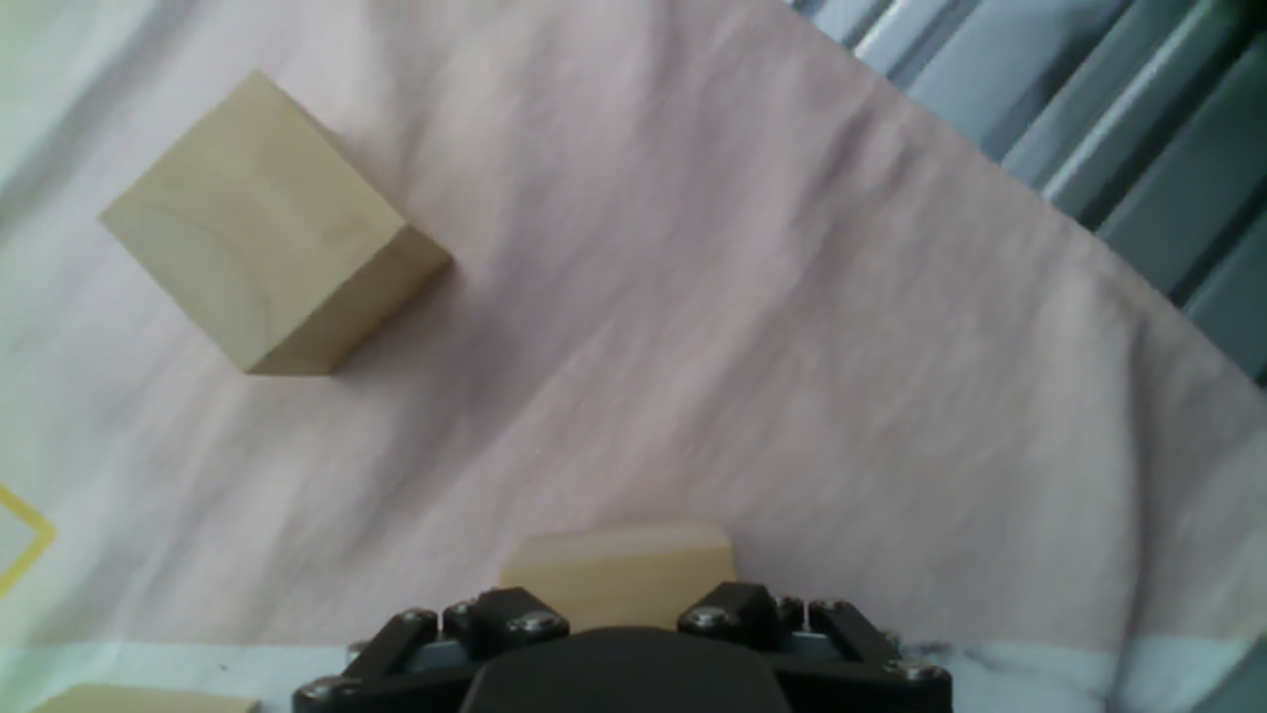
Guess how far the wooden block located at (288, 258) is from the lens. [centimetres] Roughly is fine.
About 24 centimetres

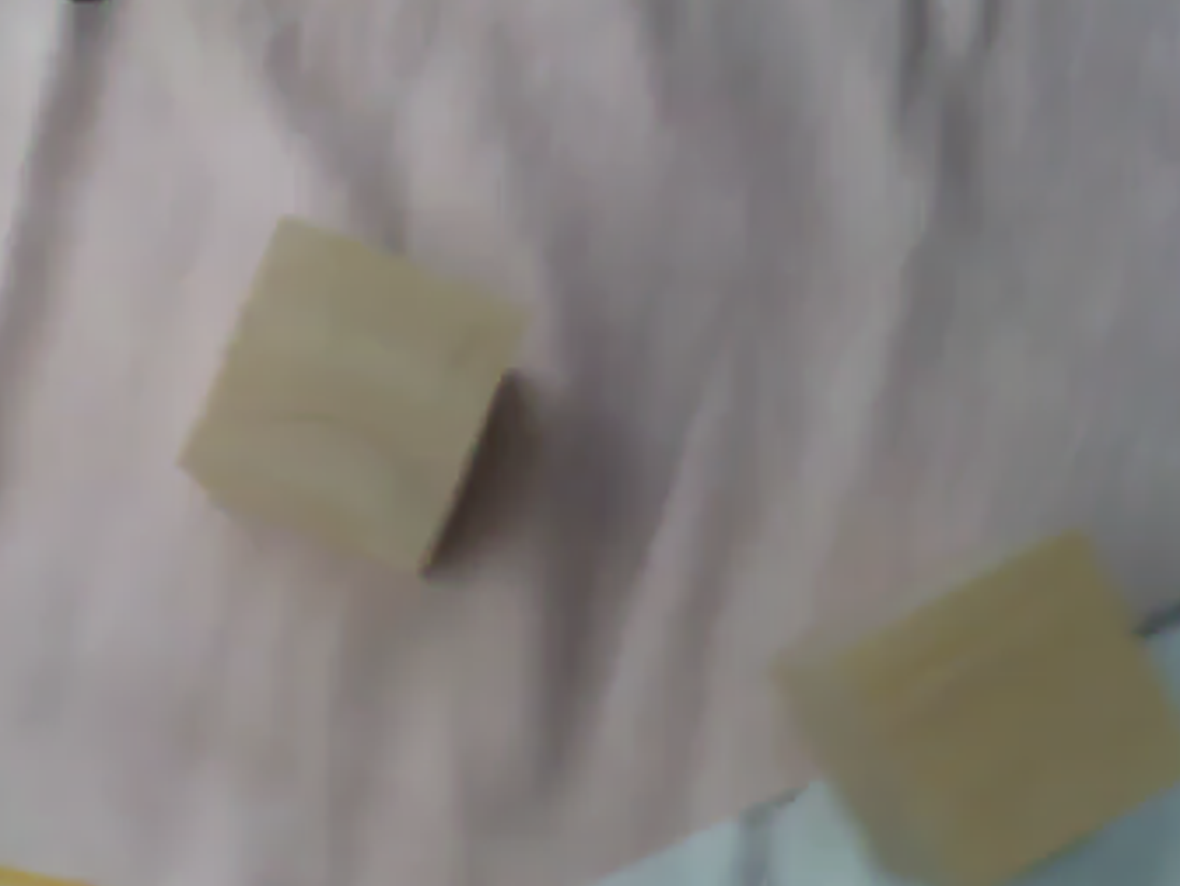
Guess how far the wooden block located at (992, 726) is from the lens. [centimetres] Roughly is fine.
About 34 centimetres

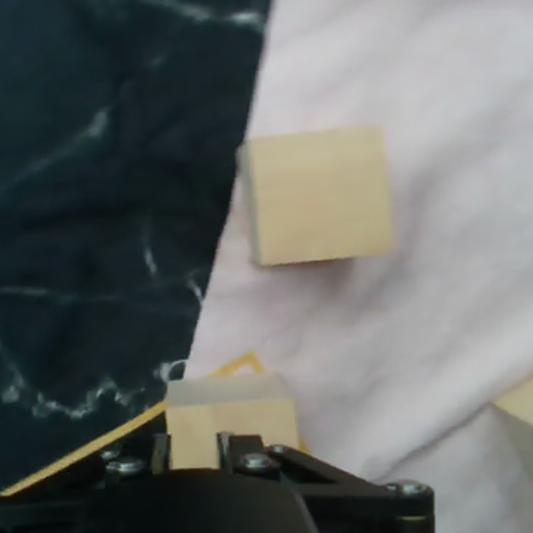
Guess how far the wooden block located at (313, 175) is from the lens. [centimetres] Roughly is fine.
About 30 centimetres

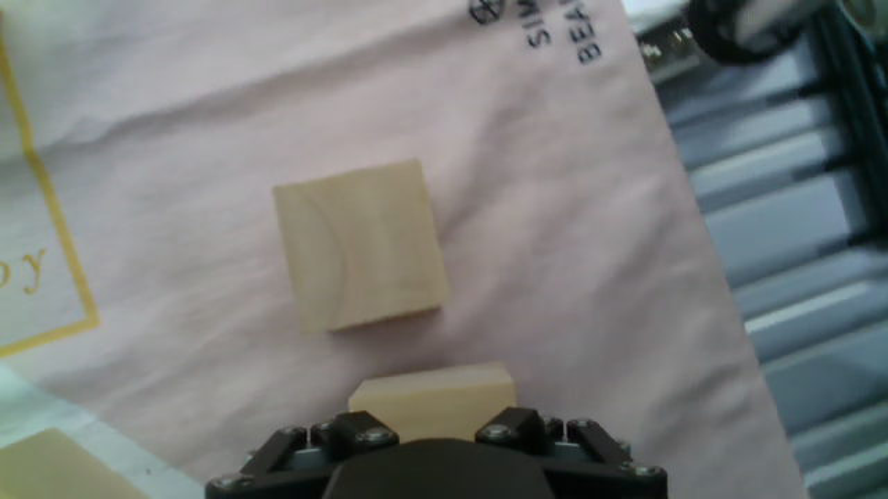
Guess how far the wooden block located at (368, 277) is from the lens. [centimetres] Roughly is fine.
About 24 centimetres

